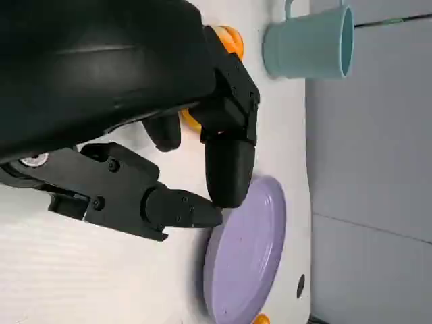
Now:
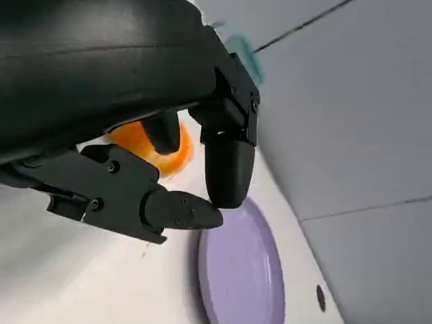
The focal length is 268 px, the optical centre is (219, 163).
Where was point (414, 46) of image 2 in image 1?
out of view
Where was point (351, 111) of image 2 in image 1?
[418, 133]
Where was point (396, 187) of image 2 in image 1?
[424, 223]
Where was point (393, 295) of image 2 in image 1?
[366, 310]
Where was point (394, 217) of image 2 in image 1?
[405, 248]
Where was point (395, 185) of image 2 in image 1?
[424, 221]
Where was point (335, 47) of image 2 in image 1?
out of view
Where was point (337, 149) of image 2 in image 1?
[383, 164]
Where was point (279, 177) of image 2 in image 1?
[311, 167]
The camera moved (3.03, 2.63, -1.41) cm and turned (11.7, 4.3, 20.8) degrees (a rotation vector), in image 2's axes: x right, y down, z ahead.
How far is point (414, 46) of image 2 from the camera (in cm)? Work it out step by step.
In image 1: out of view, so can't triangulate
Estimated depth: about 37.9 cm
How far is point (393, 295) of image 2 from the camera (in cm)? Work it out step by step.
In image 1: (366, 310)
Lens distortion: small
With the camera's turn undone = (366, 310) rotated by (-11.7, -4.3, -20.8) degrees = (412, 313)
Disparity in x = 412 - 393 = 19 px
Pixels from centre = 412 - 219 = 193 px
Depth = (focal length * move right - pixels from centre * move ahead) / disparity = (268 * 3.03 - 193 * (-1.41)) / 19 = (812.04 - (-272.13)) / 19 = 1084.17 / 19 = 57.1 cm
